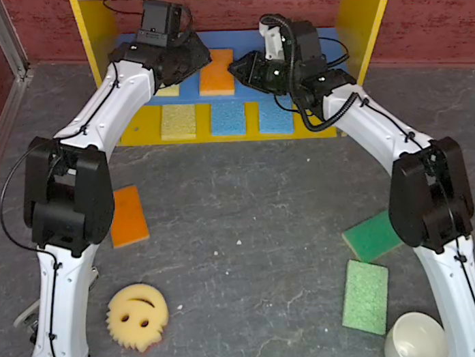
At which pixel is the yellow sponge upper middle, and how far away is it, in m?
(177, 121), 1.102 m
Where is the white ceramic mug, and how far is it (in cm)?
(416, 343), 81.9 cm
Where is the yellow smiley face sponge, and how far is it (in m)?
(140, 307), 0.827 m
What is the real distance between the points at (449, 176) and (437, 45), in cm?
68.6
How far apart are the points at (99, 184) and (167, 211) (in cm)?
41.4
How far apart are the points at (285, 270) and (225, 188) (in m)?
0.207
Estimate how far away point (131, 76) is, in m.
0.693
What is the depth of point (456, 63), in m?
1.273
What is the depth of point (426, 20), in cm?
116.8
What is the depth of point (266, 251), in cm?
92.9
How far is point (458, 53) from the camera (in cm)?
126.2
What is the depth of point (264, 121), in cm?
109.5
